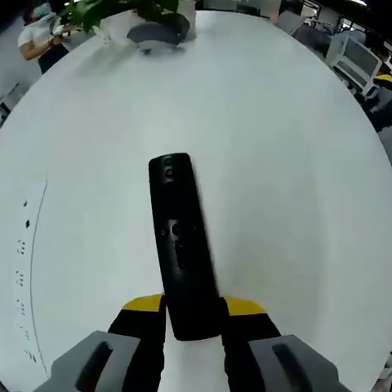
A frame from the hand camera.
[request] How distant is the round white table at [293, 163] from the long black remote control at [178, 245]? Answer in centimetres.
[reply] The distance is about 14.6 centimetres.
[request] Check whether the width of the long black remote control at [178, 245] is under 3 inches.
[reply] Yes.
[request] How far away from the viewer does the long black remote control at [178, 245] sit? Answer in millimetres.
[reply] Maybe 112 millimetres.
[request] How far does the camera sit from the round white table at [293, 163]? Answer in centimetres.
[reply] The round white table at [293, 163] sits about 16.0 centimetres away.
